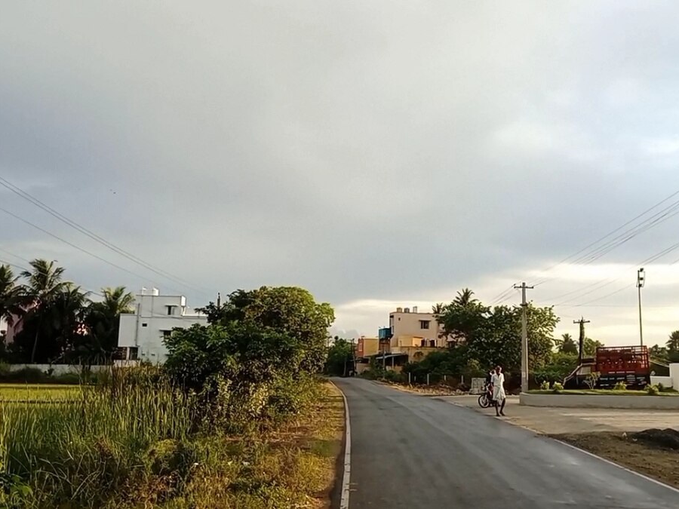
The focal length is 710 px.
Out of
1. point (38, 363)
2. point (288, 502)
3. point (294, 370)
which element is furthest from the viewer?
point (38, 363)

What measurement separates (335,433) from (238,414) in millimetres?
4814

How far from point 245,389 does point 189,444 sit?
4.94m

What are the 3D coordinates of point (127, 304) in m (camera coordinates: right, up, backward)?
(-20.73, -4.89, -70.31)

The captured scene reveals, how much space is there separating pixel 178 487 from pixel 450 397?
3205 cm

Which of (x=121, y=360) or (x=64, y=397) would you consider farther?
(x=121, y=360)

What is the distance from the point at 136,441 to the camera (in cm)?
1069

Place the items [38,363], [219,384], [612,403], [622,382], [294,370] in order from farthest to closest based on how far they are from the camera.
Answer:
[38,363] → [622,382] → [612,403] → [294,370] → [219,384]

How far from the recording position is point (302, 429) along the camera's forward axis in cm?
1998

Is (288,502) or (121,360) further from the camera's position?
(121,360)

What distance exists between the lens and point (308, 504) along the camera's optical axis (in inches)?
380

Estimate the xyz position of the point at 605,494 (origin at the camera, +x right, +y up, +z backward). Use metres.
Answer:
(4.01, -3.62, -10.66)

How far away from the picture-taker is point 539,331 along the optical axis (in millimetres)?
58832

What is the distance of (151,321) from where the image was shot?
61.5 meters

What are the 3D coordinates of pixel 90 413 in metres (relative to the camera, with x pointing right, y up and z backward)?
(-3.89, -2.49, -11.21)

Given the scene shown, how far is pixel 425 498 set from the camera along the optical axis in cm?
1022

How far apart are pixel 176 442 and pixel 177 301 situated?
58721 millimetres

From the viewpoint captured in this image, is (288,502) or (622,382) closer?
(288,502)

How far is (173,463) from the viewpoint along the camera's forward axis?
33.0 ft

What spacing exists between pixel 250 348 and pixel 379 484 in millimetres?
5219

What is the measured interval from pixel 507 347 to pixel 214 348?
46728 millimetres

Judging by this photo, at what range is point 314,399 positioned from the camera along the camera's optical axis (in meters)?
29.3

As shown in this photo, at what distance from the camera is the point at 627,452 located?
52.1 feet
